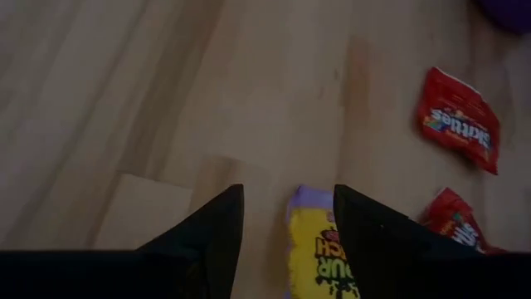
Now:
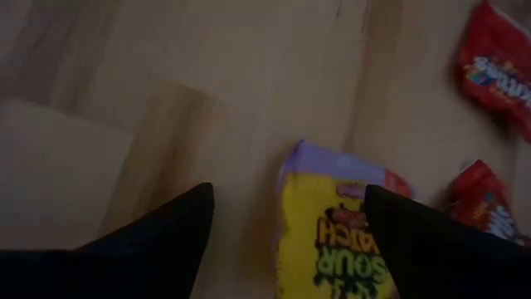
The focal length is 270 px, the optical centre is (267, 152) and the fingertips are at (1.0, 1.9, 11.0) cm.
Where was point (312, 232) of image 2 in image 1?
[312, 247]
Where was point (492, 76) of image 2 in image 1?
[446, 123]
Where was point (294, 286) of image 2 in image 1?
[302, 283]
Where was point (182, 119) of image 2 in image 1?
[222, 177]
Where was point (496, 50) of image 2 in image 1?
[448, 103]
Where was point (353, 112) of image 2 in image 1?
[339, 161]
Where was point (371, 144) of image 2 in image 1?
[355, 182]
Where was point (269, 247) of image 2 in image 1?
[285, 262]
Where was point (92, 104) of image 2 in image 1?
[168, 172]
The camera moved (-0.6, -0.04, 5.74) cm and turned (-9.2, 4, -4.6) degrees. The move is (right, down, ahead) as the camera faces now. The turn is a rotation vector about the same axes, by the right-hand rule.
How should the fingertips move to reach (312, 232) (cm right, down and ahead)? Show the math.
Same point in image 1: (312, 247)
Lens distortion: small
With the camera's turn undone = (312, 247) rotated by (9.2, -4, 4.6) degrees = (286, 202)
Disparity in y = 202 - 232 = -30 px
Pixels from centre = 202 - 152 = 50 px
Depth = (focal length · move down - pixels from centre · move ahead) / disparity = (270 · (-0.04) - 50 · 5.74) / (-30) = (-10.8 - 287) / (-30) = -297.8 / (-30) = 9.9 cm
Right of the camera = (x - centre x) · depth / focal length = (312 - 267) · 9.9 / 270 = 1.6 cm
Down from the camera = (y - centre y) · depth / focal length = (232 - 152) · 9.9 / 270 = 2.9 cm
From the fingertips = (right, down, depth) - fingertips = (1.6, 2.9, 9.9) - (1.0, 1.9, 11.0) = (0.6, 1.0, -1.1) cm
Between the fingers? yes
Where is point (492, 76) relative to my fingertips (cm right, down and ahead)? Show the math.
Same point in image 1: (446, 123)
Lens distortion: small
With the camera's turn undone = (446, 123) rotated by (9.2, -4, 4.6) degrees = (428, 94)
Disparity in x = 428 - 492 = -64 px
Pixels from centre = 428 - 267 = 161 px
Depth = (focal length · move right - pixels from centre · move ahead) / disparity = (270 · (-0.6) - 161 · 5.74) / (-64) = (-162 - 924.14) / (-64) = -1086.14 / (-64) = 17.0 cm
Right of the camera ≈ 14.4 cm
Down from the camera ≈ -4.8 cm
From the fingertips = (right, down, depth) - fingertips = (14.4, -4.8, 17.0) - (1.0, 1.9, 11.0) = (13.4, -6.7, 6.0) cm
Between the fingers? no
